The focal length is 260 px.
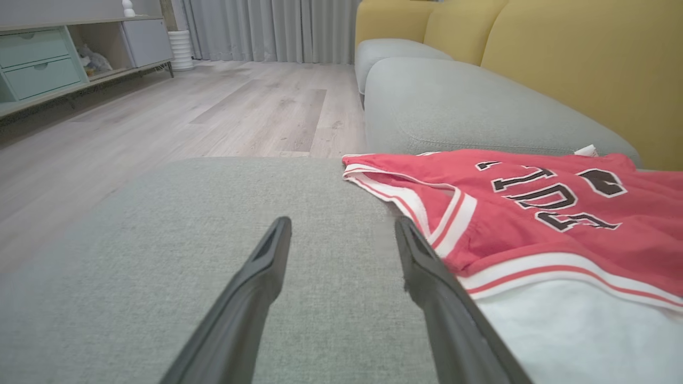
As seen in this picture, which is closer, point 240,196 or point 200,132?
point 240,196

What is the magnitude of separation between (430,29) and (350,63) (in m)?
1.285

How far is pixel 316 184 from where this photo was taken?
299 millimetres

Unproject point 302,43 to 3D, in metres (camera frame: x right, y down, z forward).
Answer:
(-0.488, -1.940, 3.113)

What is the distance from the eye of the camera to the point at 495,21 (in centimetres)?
125.7

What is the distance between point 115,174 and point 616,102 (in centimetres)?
164.9

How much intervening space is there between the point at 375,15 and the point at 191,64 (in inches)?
74.55

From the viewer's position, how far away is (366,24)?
2.323m

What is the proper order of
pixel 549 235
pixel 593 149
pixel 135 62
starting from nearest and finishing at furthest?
pixel 549 235, pixel 593 149, pixel 135 62

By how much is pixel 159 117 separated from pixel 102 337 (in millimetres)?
1755

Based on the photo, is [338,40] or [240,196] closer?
[240,196]

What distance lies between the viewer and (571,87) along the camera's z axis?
791 mm

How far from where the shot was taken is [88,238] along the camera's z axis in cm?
23.5

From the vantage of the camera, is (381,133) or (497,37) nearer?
(381,133)

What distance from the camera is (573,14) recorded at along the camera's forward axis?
0.798m

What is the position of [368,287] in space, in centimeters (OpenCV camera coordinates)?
(1.8, 5.8, 18.1)

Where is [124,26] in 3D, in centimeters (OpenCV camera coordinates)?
(-153.1, -125.0, 173.6)

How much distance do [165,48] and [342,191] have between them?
278.7 centimetres

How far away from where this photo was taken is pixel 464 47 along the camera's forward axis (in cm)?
151.7

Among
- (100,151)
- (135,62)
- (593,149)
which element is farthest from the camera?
(135,62)

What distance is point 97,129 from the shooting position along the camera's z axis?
4.370ft

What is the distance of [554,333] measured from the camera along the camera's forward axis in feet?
0.458

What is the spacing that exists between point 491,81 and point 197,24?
11.426 feet
